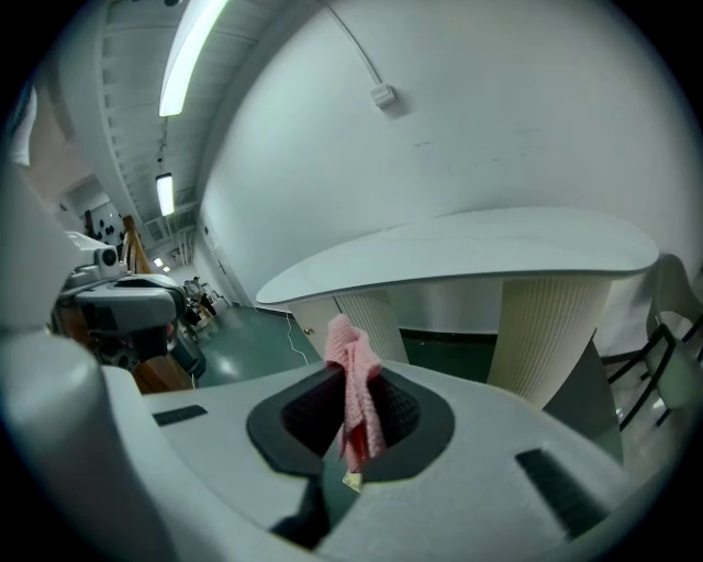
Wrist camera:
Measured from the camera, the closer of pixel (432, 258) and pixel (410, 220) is pixel (432, 258).
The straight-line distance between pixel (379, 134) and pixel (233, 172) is 1599 millimetres.
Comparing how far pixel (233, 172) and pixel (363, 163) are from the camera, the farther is pixel (233, 172).
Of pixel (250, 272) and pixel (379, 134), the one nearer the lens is pixel (379, 134).
